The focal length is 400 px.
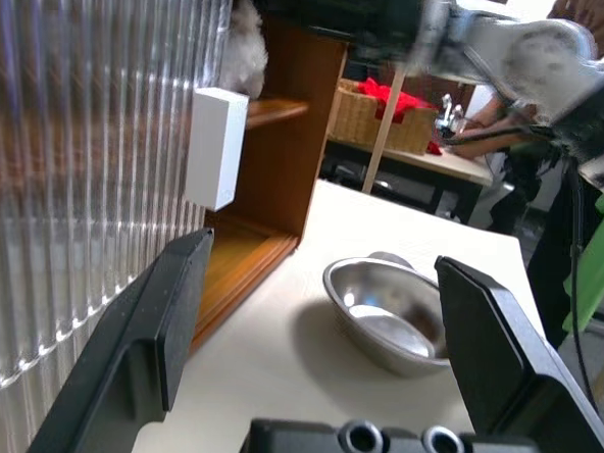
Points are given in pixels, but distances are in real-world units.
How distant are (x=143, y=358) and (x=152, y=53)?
0.134 metres

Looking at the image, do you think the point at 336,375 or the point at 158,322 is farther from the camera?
the point at 336,375

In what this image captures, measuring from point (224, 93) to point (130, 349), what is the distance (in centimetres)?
16.8

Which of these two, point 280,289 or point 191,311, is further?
point 280,289

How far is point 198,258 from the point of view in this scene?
91mm

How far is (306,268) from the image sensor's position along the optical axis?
0.460m

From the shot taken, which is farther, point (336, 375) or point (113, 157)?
point (336, 375)

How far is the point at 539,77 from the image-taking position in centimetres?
28.2

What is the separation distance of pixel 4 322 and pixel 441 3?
316 mm

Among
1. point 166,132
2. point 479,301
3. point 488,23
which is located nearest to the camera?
point 479,301

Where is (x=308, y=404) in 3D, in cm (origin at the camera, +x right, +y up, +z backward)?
(0.5, -13.0, -29.3)

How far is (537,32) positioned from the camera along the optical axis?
27.5cm

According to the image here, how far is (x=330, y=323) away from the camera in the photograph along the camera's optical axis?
38.0 centimetres

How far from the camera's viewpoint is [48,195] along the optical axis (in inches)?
5.34

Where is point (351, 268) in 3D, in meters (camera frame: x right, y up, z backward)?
(0.049, -0.042, -0.403)

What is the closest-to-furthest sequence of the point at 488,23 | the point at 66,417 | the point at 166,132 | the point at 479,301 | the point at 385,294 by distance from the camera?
1. the point at 66,417
2. the point at 479,301
3. the point at 166,132
4. the point at 488,23
5. the point at 385,294

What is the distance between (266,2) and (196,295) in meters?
0.288

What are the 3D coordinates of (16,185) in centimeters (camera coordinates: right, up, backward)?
(-8.9, 1.3, -12.3)

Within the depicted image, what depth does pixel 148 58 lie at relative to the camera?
159 millimetres

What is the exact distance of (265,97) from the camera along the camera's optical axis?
1.227 ft

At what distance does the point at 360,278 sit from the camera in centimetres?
40.9

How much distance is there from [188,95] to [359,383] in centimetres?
24.9
